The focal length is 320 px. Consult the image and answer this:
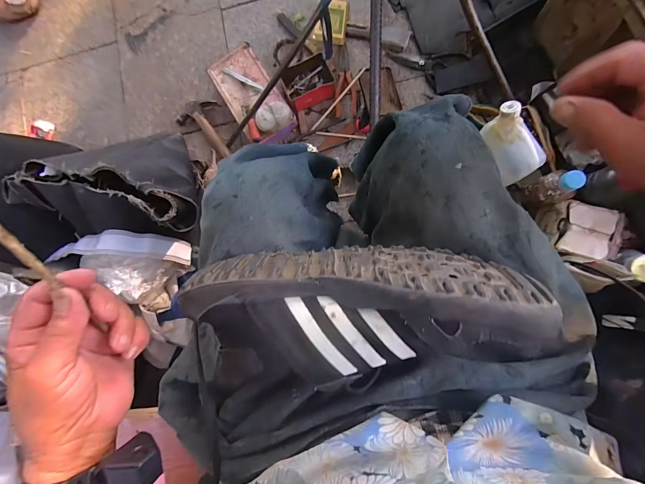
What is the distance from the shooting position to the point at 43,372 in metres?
0.199

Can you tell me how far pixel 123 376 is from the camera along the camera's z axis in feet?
0.821

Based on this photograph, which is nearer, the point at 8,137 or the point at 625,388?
the point at 625,388

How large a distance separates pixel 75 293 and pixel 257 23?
2.576ft

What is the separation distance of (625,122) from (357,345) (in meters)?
0.232

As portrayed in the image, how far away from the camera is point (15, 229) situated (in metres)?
0.624

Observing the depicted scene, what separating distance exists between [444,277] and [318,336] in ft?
0.317

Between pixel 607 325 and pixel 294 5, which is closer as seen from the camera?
pixel 607 325

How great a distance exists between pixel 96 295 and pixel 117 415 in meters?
0.089

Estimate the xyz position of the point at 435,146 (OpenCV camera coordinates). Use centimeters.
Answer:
(9.7, -8.2, 27.7)

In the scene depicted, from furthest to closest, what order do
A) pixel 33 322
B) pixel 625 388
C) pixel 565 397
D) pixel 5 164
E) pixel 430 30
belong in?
1. pixel 430 30
2. pixel 5 164
3. pixel 625 388
4. pixel 565 397
5. pixel 33 322

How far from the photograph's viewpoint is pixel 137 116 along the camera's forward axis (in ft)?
2.627

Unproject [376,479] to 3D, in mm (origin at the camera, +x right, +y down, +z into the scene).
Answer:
(37, 164, 223)

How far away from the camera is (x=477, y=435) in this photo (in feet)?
0.741

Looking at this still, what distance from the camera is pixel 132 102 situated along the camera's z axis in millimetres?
807

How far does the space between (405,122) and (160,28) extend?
817 millimetres

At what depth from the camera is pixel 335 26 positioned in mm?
735

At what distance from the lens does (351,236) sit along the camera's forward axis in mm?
371

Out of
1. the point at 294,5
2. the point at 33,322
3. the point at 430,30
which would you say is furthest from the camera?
the point at 294,5

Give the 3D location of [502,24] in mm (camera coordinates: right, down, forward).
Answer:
(363, -439, 651)

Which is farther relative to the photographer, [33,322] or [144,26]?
[144,26]

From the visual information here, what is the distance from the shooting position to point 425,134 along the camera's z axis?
284 mm

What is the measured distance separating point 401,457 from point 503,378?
0.098 metres
